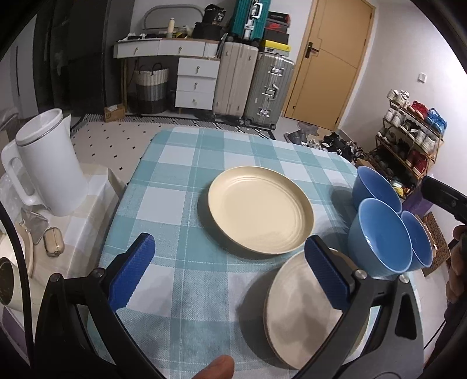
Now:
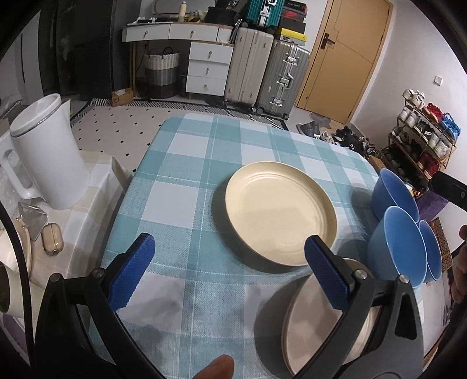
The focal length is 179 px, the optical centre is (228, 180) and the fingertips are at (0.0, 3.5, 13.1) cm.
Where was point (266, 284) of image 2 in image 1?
[248, 272]
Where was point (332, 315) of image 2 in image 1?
[313, 302]
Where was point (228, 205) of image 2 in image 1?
[211, 204]
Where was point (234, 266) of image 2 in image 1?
[218, 256]
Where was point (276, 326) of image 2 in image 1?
[258, 310]
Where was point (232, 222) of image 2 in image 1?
[215, 219]
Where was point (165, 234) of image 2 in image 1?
[157, 230]
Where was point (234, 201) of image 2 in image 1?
[217, 201]
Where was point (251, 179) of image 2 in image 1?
[232, 182]
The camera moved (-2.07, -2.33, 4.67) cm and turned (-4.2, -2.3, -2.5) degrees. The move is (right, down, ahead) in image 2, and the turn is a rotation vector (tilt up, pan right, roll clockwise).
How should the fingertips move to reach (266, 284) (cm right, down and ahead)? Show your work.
Same point in image 1: (248, 272)
Lens distortion: too large to triangulate
Depth: about 23.5 cm
Right of the camera: about 5.9 cm
Down from the camera: about 15.9 cm
Offset = (right, down, depth) - fingertips = (5.9, 15.9, 23.5) - (0.0, 3.5, 13.1) = (5.9, 12.4, 10.4) cm
Would closing now pinch that exact spot? no
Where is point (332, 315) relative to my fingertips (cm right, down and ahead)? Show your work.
Same point in image 1: (313, 302)
Lens distortion: too large to triangulate
Depth: about 19.6 cm
Right of the camera: about 17.6 cm
Down from the camera: about 22.6 cm
Offset = (right, down, depth) - fingertips = (17.6, 22.6, 19.6) - (0.0, 3.5, 13.1) = (17.6, 19.1, 6.5) cm
Would closing now pinch that exact spot? no
